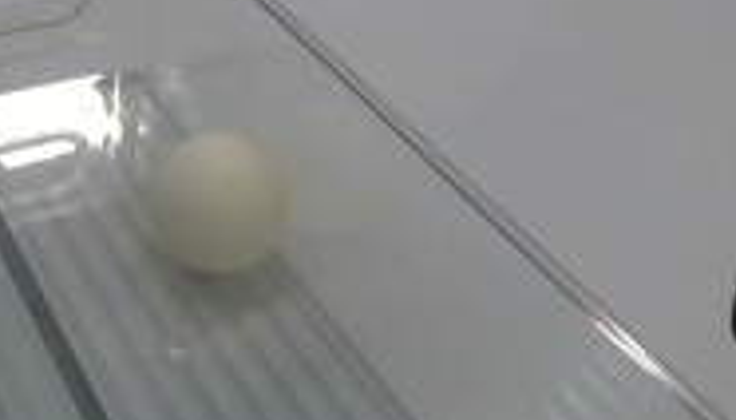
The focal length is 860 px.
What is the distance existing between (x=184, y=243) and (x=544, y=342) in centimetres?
9.8

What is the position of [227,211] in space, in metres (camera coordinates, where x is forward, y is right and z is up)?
(0.230, -0.038, 0.000)

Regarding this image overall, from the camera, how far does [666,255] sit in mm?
315

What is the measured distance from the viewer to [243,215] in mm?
231

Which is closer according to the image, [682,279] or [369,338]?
[369,338]

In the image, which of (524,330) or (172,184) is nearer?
(524,330)

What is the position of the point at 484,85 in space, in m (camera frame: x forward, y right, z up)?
(0.369, 0.048, 0.053)

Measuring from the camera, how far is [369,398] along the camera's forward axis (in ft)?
0.787

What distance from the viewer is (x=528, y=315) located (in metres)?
0.193

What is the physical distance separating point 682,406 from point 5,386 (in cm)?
15.7

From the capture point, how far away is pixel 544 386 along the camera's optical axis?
0.197 meters

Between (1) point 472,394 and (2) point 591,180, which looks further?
(2) point 591,180

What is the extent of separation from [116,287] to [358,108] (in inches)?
3.54

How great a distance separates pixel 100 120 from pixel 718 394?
0.703 ft

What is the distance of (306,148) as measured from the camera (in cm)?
24.4

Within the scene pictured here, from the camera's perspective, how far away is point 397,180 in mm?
214

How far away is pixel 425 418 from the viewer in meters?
0.239

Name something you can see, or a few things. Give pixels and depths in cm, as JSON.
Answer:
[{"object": "tray", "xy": [520, 247], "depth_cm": 18.8}, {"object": "ball", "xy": [215, 200], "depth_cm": 23.0}]
